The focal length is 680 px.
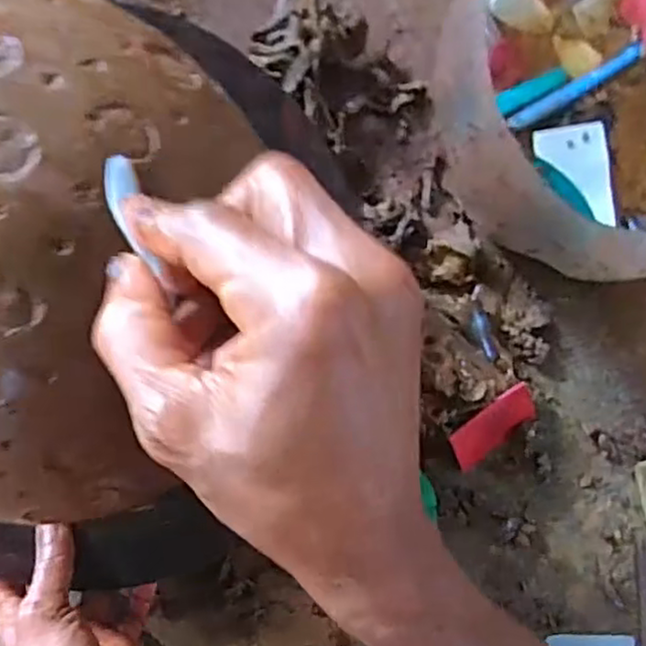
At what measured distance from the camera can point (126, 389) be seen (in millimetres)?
205

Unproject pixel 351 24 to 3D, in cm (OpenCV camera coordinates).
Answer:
(2.1, -20.3, 56.0)

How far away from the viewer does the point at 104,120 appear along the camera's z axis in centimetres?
25.6

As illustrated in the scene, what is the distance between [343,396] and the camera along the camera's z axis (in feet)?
0.619

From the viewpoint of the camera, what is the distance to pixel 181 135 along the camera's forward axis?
0.898ft

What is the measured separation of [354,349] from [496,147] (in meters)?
0.275

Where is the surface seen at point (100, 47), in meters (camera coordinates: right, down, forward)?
(-0.079, -0.091, 0.273)

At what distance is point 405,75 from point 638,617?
0.444 meters

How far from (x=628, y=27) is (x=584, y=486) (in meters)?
0.333

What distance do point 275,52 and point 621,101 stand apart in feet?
0.835

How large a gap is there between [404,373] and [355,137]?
1.212 ft

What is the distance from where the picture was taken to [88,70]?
10.35 inches

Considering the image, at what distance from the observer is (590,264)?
1.510 ft

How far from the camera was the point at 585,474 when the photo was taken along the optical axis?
51.4 cm

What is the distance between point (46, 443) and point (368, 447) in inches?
5.02

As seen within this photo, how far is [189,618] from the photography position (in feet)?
1.533

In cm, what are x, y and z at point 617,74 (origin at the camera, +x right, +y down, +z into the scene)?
(21.3, -16.7, 54.6)

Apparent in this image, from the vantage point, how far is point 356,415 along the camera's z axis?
19.3 centimetres

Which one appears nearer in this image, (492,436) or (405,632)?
(405,632)
